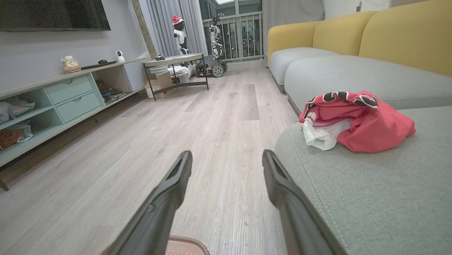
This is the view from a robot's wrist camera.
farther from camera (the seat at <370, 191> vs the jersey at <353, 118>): jersey
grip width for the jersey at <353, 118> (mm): 111
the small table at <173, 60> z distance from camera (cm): 219.3
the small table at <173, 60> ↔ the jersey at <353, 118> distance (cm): 220.5
